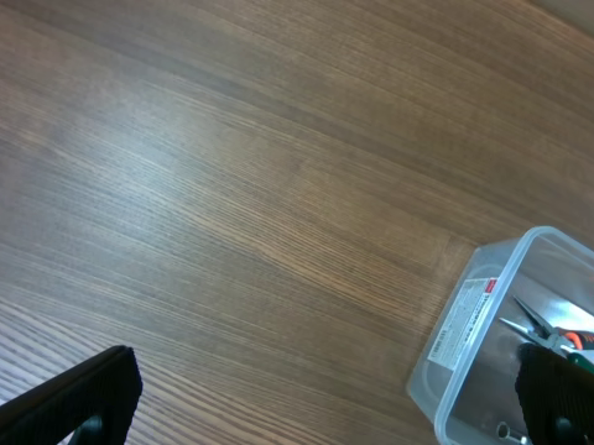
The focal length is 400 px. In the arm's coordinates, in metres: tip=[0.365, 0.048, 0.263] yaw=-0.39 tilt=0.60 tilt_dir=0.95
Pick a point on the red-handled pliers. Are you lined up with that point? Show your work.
Red-handled pliers: at (563, 340)
Where the gripper would land if it went straight down: (285, 299)
Error right in the picture ≈ 0.279 m
Error up in the picture ≈ -0.042 m
Picture right, in the arm's axes = (cos(yaw), sin(yaw)) = (cos(-0.39), sin(-0.39)) = (0.925, -0.380)
Picture up, in the arm's axes = (-sin(yaw), cos(yaw)) = (0.380, 0.925)
Move = error right × picture right + error up × picture up = 0.279 × (0.925, -0.380) + (-0.042) × (0.380, 0.925) = (0.242, -0.145) m
Target = tip + move = (0.365, 0.048) + (0.242, -0.145) = (0.607, -0.097) m
Distance to move = √(0.242² + (-0.145)²) = 0.282 m
Lined up (within 0.02 m)? 0.282 ≥ 0.02, so no
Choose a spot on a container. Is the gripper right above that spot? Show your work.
Container: at (538, 267)
Where the gripper would land if it went straight down: (285, 299)
Error right in the picture ≈ 0.257 m
Error up in the picture ≈ 0.030 m
Picture right, in the arm's axes = (cos(yaw), sin(yaw)) = (cos(-0.39), sin(-0.39)) = (0.925, -0.380)
Picture up, in the arm's axes = (-sin(yaw), cos(yaw)) = (0.380, 0.925)
Move = error right × picture right + error up × picture up = 0.257 × (0.925, -0.380) + 0.030 × (0.380, 0.925) = (0.249, -0.070) m
Target = tip + move = (0.365, 0.048) + (0.249, -0.070) = (0.614, -0.022) m
Distance to move = √(0.249² + (-0.070)²) = 0.259 m
Lined up (within 0.02 m)? 0.259 ≥ 0.02, so no
